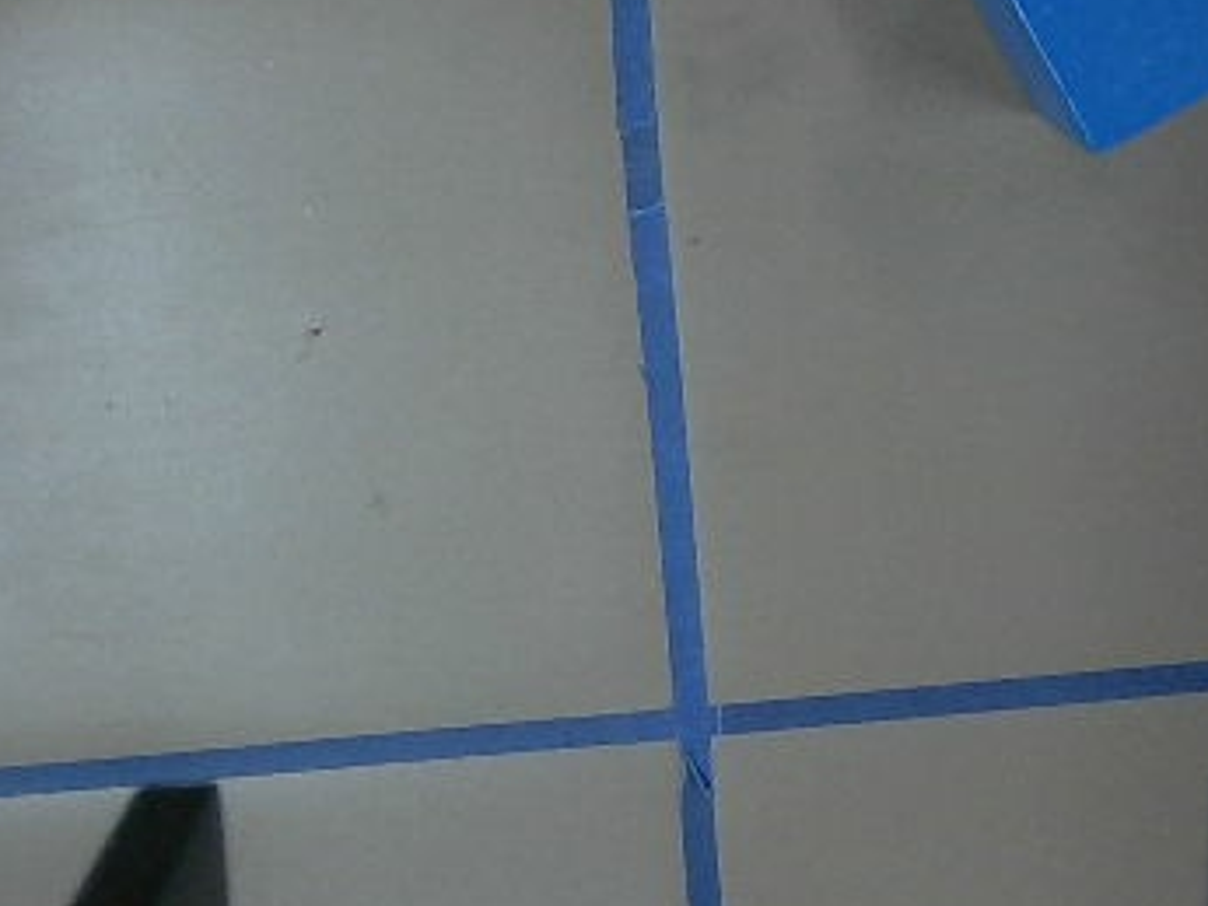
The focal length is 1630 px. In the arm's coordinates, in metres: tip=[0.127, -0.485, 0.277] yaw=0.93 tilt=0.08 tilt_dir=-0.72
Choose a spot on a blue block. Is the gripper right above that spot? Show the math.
Blue block: pixel (1122, 12)
Spot straight below the gripper: (640, 243)
Error right in the image ≈ 0.109 m
Error up in the image ≈ 0.063 m
Image right, in the arm's axes = (cos(yaw), sin(yaw)) = (cos(0.93), sin(0.93)) = (0.598, 0.802)
Image up, in the arm's axes = (-sin(yaw), cos(yaw)) = (-0.802, 0.598)
Move = error right · image right + error up · image up = 0.109 · (0.598, 0.802) + 0.063 · (-0.802, 0.598) = (0.015, 0.125) m
Goal = tip + move = (0.127, -0.485) + (0.015, 0.125) = (0.142, -0.360) m
Length of the move = √(0.015² + 0.125²) = 0.126 m
Lined up (within 0.02 m)? 0.126 ≥ 0.02, so no
